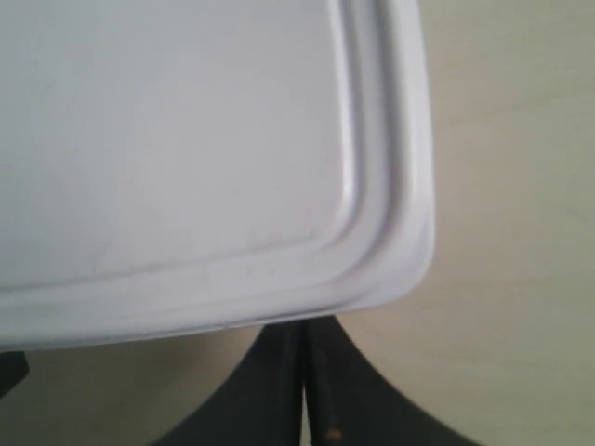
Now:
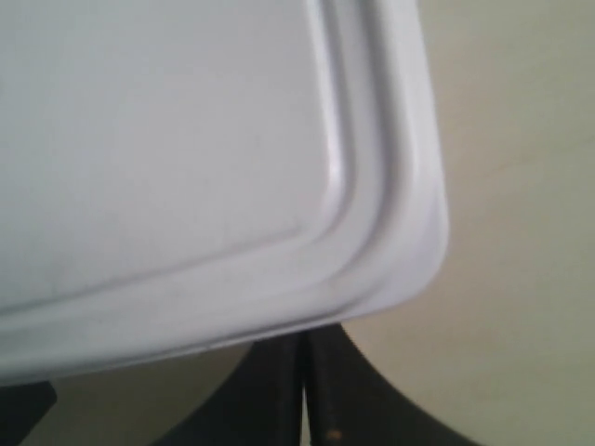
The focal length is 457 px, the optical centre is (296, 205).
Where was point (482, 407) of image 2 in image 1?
[433, 320]
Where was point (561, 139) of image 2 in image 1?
[522, 101]
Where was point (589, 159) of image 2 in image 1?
[543, 119]
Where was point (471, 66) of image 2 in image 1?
[455, 32]
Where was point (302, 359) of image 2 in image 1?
on the gripper
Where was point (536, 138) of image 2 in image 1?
[502, 99]
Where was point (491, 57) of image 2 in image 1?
[472, 25]
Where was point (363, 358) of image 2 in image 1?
on the gripper
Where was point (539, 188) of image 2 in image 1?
[499, 141]
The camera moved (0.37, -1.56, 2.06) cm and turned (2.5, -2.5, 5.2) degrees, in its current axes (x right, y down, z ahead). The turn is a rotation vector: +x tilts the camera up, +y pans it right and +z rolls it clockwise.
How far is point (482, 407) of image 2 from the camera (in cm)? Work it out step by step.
In image 1: (433, 320)
Lens distortion: small
Without the rotation = (433, 320) rotated by (-2.5, 2.5, -5.2) degrees = (468, 329)
Parallax in y = 329 - 407 = -78 px
Pixels from centre = 329 - 205 = 124 px
Depth = (focal length * move down - pixels from centre * move ahead) / parallax = (457 * (-1.56) - 124 * 2.06) / (-78) = (-712.92 - 255.44) / (-78) = -968.36 / (-78) = 12.4 cm
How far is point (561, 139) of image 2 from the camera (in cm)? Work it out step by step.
In image 1: (522, 101)
Lens distortion: small
Without the rotation = (522, 101) rotated by (-2.5, 2.5, -5.2) degrees = (535, 99)
Parallax in y = 99 - 139 = -40 px
Pixels from centre = 99 - 205 = -106 px
Depth = (focal length * move down - pixels from centre * move ahead) / parallax = (457 * (-1.56) - (-106) * 2.06) / (-40) = (-712.92 - (-218.36)) / (-40) = -494.56 / (-40) = 12.4 cm
